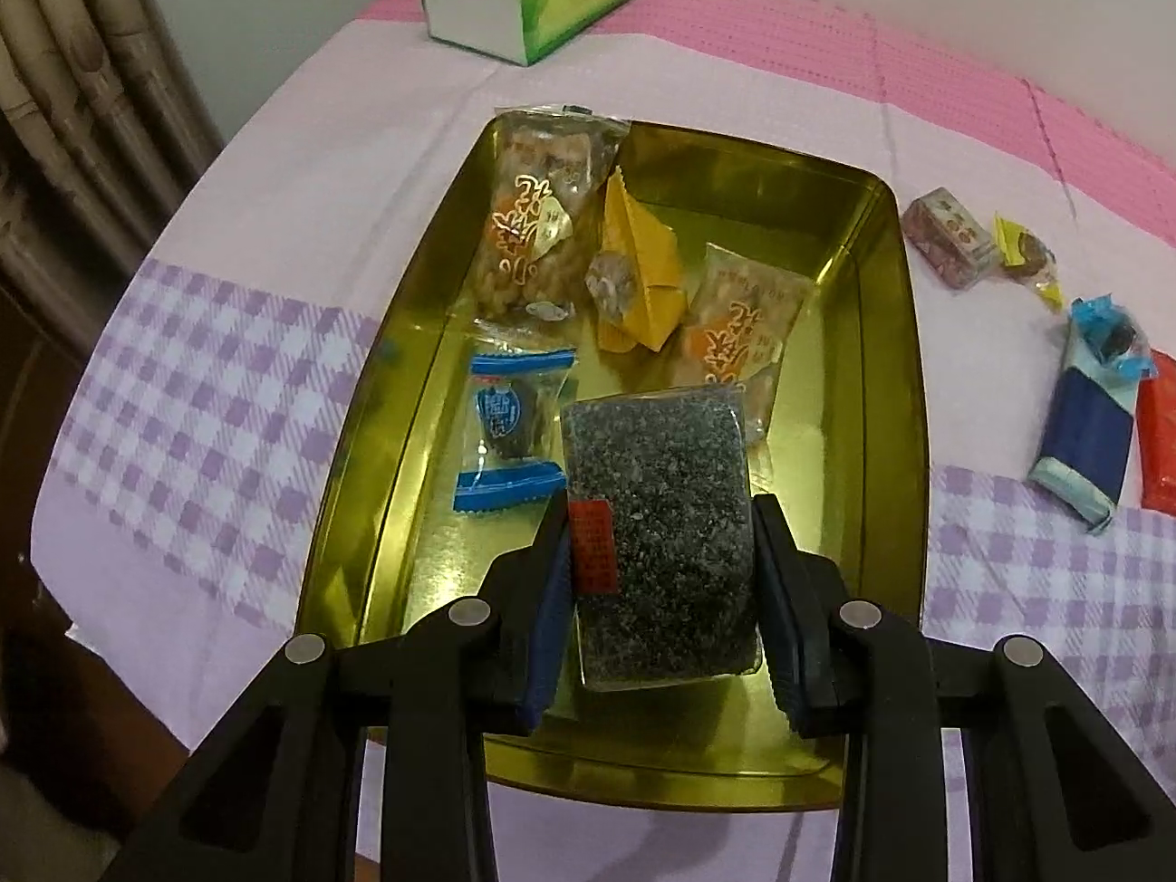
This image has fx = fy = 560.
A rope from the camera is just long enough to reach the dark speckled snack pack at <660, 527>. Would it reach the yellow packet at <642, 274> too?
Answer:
no
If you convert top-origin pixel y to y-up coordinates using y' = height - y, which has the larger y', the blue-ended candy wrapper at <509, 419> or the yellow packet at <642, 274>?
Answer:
the yellow packet
